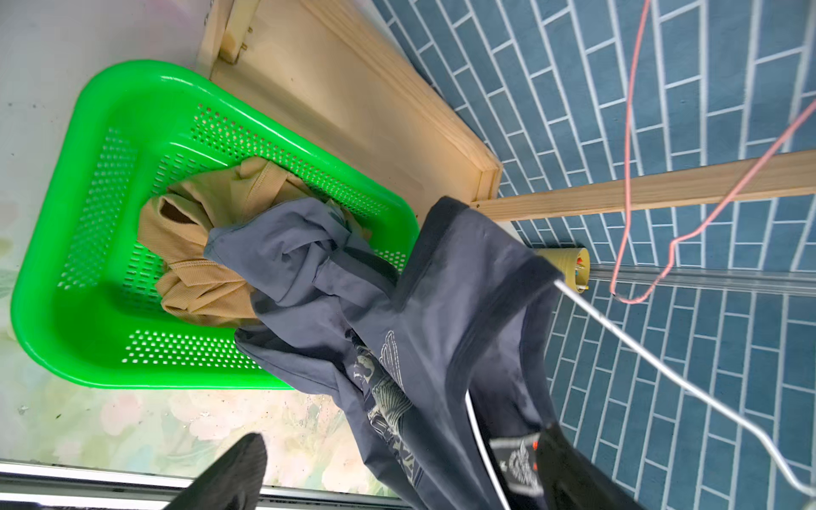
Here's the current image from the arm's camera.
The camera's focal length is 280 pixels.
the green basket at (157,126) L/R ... left
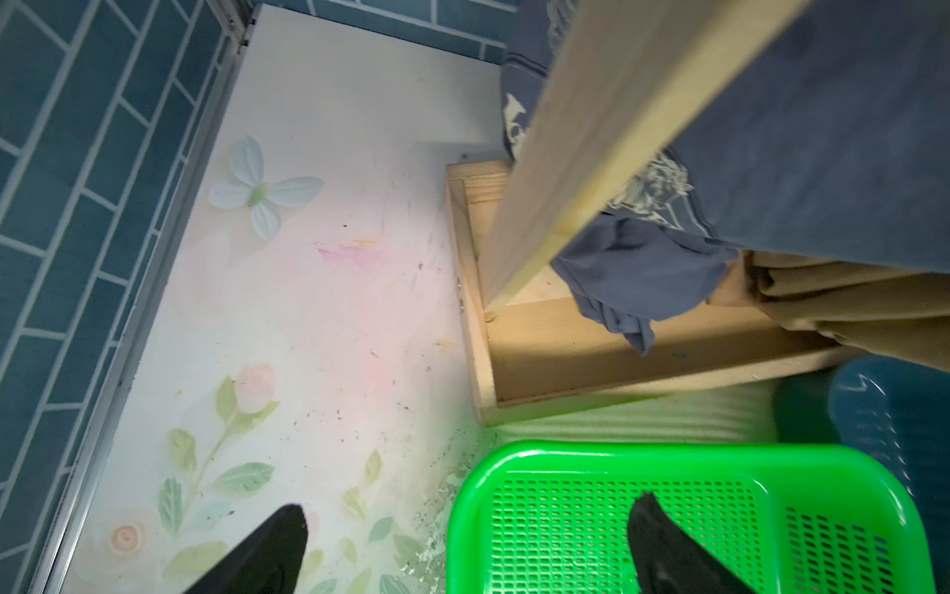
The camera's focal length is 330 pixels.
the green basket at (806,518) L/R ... right
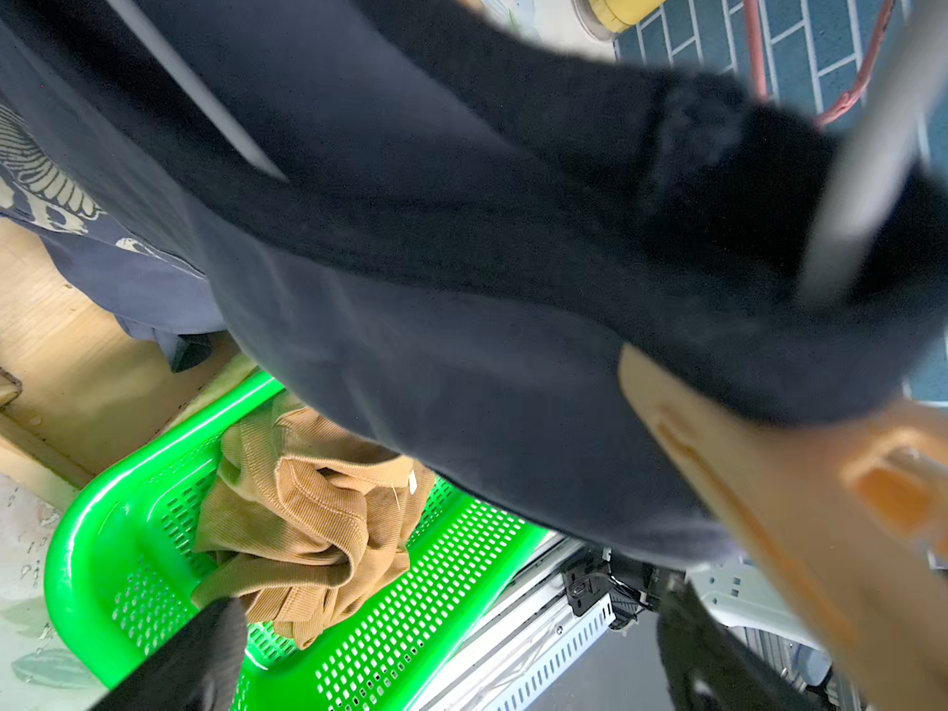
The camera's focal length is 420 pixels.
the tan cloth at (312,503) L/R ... left
